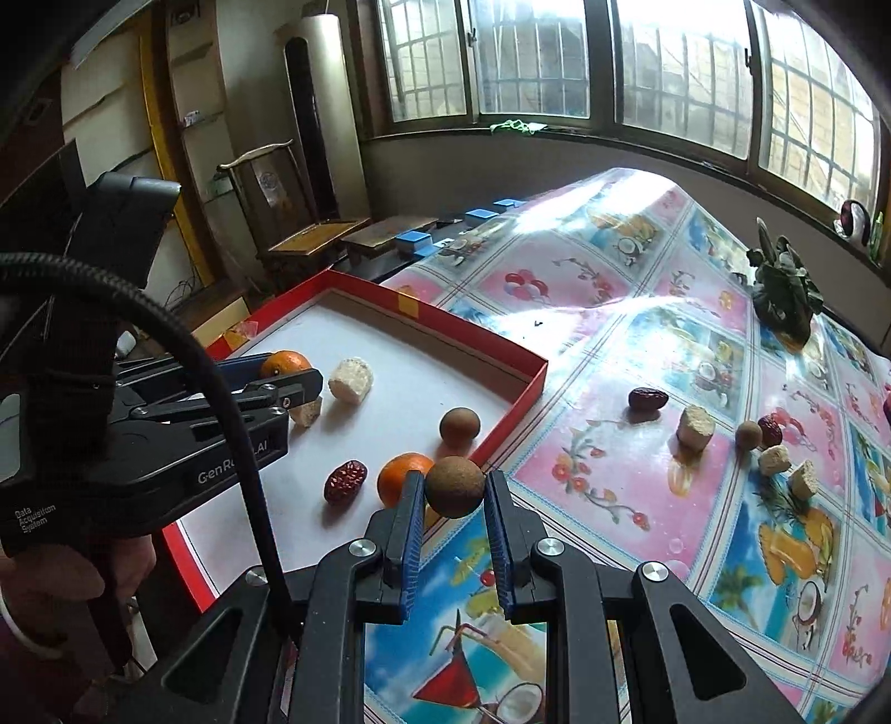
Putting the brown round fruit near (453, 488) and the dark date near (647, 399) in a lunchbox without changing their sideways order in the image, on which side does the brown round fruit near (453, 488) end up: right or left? left
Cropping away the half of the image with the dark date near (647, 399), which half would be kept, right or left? left
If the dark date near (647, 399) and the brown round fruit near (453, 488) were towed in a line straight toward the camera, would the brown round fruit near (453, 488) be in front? yes
